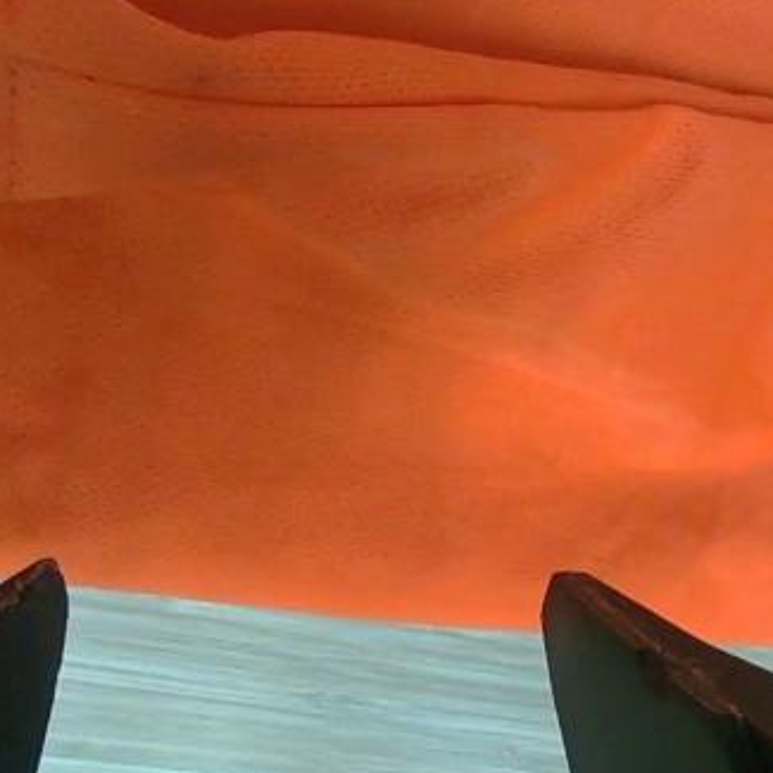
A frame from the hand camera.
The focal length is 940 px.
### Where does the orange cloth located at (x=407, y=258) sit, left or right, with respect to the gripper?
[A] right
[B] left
A

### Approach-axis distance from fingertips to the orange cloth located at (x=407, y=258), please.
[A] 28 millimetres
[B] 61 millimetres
B

